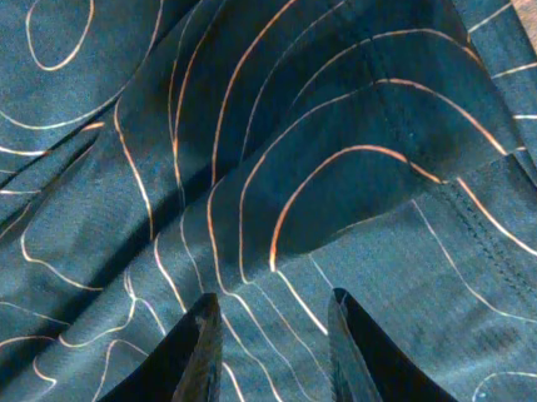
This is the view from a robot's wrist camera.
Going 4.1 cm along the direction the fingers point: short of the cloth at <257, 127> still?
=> no
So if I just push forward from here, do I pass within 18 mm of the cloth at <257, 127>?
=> no
